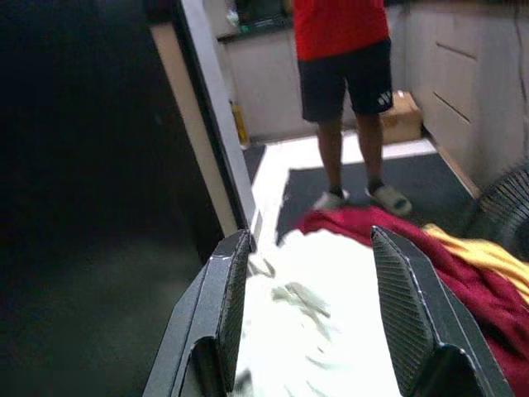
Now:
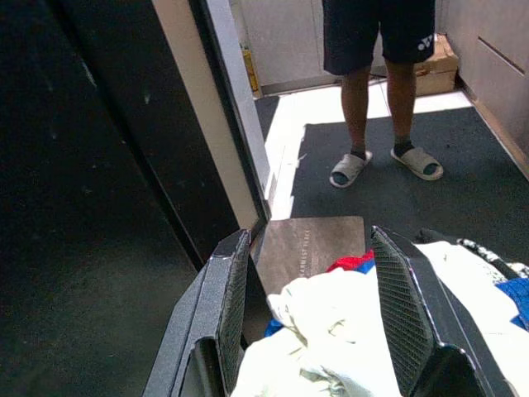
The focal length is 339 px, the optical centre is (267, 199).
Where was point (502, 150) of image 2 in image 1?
[462, 188]
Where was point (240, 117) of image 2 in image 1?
[227, 159]
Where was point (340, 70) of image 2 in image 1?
[314, 118]
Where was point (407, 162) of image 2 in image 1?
[379, 198]
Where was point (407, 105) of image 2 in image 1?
[375, 149]
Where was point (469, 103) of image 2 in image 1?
[434, 149]
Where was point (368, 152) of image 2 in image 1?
[345, 191]
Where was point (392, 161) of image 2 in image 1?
[366, 199]
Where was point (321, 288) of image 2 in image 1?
[275, 251]
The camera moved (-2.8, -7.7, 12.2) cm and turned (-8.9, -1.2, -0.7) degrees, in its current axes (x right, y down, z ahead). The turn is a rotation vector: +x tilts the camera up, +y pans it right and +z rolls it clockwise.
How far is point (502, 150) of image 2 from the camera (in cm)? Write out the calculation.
In image 1: (462, 188)
Lens distortion: small
Corrected for the turn = (462, 188) rotated by (8.9, 1.2, 0.7) degrees = (475, 137)
Parallax in x = 475 − 502 = -27 px
Pixels from centre = 475 − 267 = 208 px
Depth = (focal length × move right − pixels from centre × move ahead) ÷ parallax = (339 × (-2.8) − 208 × 12.2) ÷ (-27) = (-949.2 − 2537.6) ÷ (-27) = -3486.8 ÷ (-27) = 129.1 cm
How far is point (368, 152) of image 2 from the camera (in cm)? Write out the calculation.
In image 1: (345, 191)
Lens distortion: small
Corrected for the turn = (345, 191) rotated by (8.9, 1.2, 0.7) degrees = (354, 139)
Parallax in x = 354 − 368 = -14 px
Pixels from centre = 354 − 267 = 87 px
Depth = (focal length × move right − pixels from centre × move ahead) ÷ parallax = (339 × (-2.8) − 87 × 12.2) ÷ (-14) = (-949.2 − 1061.4) ÷ (-14) = -2010.6 ÷ (-14) = 143.6 cm
